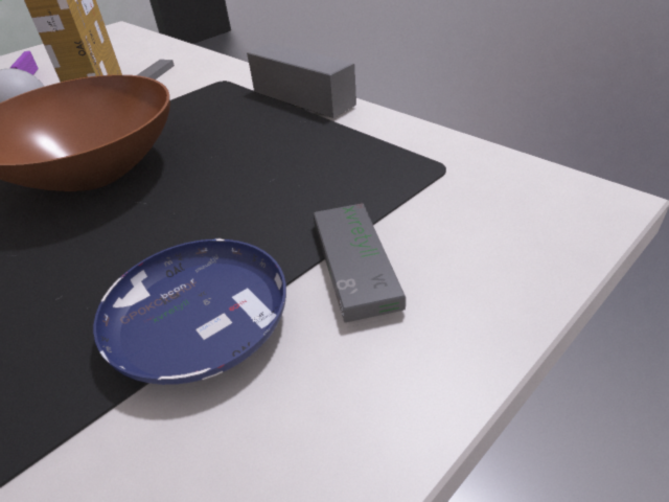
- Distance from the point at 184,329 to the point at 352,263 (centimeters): 9
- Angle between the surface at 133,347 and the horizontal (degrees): 0
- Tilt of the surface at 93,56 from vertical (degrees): 1
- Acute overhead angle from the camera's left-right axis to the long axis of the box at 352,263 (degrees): 78
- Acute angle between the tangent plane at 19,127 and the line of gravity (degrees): 38
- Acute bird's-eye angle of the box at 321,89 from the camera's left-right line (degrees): 42
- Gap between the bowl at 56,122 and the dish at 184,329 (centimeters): 9
